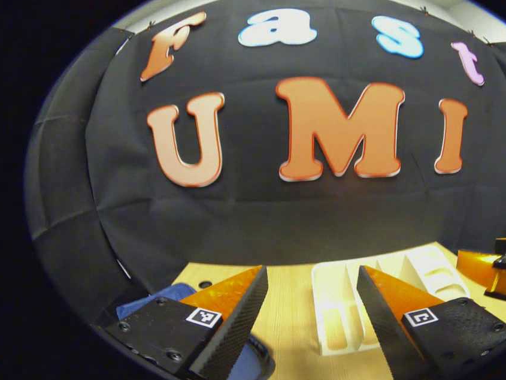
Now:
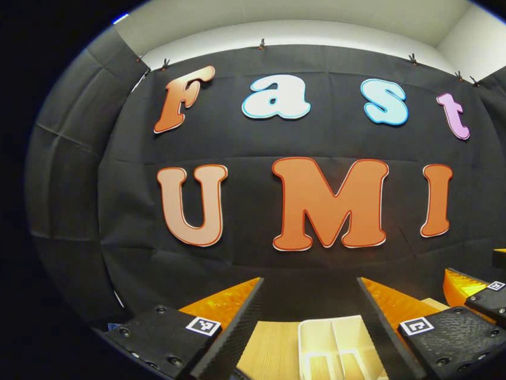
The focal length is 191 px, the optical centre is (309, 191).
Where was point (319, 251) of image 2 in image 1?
[330, 180]
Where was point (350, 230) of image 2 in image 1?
[363, 156]
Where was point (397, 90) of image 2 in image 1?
[410, 28]
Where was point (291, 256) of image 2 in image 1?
[300, 186]
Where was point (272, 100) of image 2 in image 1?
[273, 30]
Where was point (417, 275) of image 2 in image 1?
[430, 213]
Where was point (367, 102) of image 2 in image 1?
[379, 33]
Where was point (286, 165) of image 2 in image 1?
[292, 85]
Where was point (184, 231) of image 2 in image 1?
[180, 172]
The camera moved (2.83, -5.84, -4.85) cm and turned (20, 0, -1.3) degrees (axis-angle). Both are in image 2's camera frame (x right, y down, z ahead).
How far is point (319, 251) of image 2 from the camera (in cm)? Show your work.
Same point in image 1: (330, 180)
Lens distortion: too large to triangulate
Estimated depth ≈ 59.3 cm
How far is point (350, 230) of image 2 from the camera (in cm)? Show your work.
Same point in image 1: (363, 156)
Lens distortion: too large to triangulate
Estimated depth ≈ 59.2 cm
